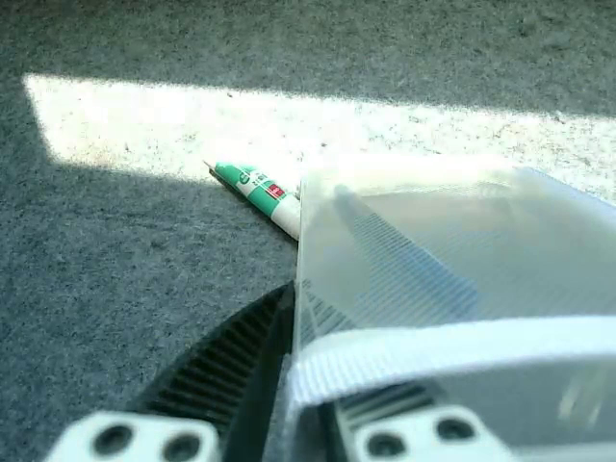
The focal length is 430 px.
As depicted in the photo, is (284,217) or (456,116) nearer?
(284,217)

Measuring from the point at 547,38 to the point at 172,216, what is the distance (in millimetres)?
273

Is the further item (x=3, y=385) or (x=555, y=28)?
(x=555, y=28)

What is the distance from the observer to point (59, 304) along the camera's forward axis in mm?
272

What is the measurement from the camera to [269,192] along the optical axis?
260mm

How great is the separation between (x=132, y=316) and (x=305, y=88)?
0.184m

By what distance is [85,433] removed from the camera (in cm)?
7.3

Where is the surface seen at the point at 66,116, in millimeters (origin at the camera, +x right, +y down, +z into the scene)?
(-163, -77, 296)

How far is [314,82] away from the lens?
292 mm

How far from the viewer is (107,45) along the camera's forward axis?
1.001ft

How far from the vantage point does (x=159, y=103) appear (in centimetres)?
29.4

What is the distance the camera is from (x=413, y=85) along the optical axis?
0.946 ft

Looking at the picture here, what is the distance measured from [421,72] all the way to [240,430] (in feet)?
0.870

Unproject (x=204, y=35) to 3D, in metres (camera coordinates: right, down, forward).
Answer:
(-0.071, -0.135, 0.303)

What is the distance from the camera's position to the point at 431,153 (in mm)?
278

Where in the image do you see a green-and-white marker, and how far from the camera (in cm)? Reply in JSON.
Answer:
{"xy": [255, 186], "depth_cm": 26.1}

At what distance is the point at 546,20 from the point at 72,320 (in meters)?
0.364
